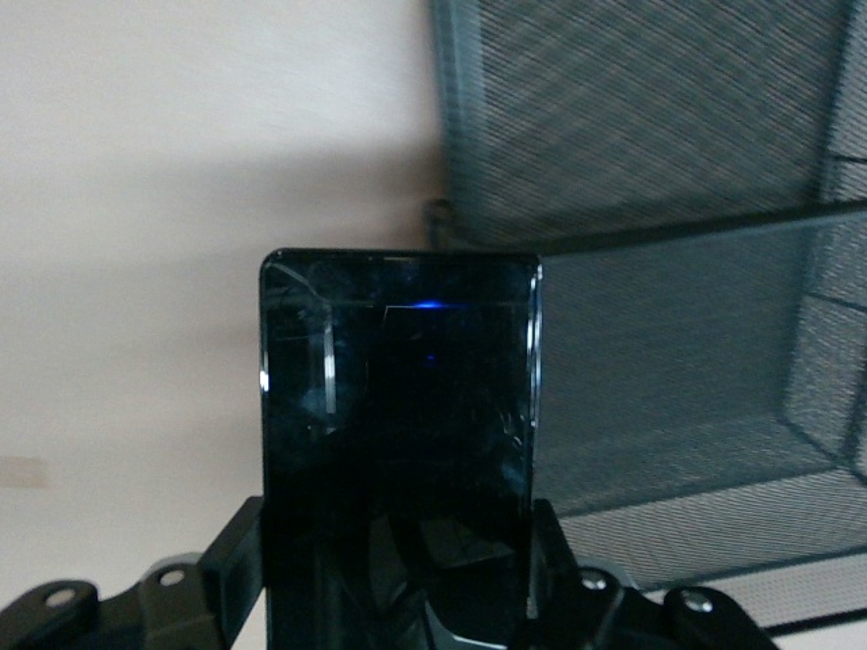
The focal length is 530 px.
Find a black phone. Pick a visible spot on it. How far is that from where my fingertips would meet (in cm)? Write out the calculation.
Where the fingertips would meet: pixel (402, 517), depth ≈ 16.4 cm
Black phone: pixel (401, 355), depth ≈ 13.0 cm
Forward = object depth - fingertip depth = 13.0 - 16.4 = -3.4 cm
Right of the fingertips ≈ 0.2 cm
Down from the fingertips ≈ -5.3 cm
Total distance = √(forward² + right² + down²) = √((-3.4)² + 0.2² + (-5.3)²) = 6.3 cm
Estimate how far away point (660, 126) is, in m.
0.31
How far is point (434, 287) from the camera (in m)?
0.13
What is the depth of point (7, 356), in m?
0.31
